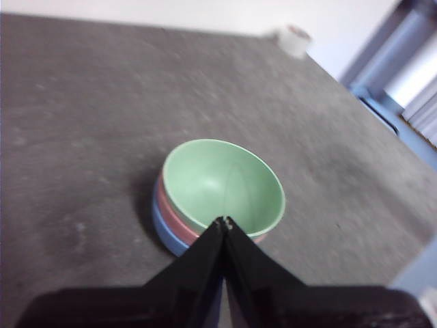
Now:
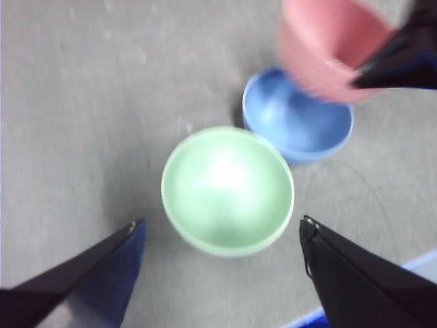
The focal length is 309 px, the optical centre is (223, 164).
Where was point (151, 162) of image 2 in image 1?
[26, 280]
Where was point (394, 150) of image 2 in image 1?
[293, 240]
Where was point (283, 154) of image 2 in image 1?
hidden
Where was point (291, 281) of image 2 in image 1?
out of view
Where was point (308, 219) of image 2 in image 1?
on the gripper
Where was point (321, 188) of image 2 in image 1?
hidden
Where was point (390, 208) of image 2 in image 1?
hidden
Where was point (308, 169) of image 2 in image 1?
hidden
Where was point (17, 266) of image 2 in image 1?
out of view
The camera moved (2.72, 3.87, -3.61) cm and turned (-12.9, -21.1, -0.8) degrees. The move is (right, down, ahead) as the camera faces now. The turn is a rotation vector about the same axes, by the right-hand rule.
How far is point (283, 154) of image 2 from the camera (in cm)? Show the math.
In image 1: hidden, so can't triangulate
Estimated depth ≈ 38.6 cm
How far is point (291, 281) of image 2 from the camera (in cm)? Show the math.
In image 1: out of view, so can't triangulate
Estimated depth ≈ 37.5 cm
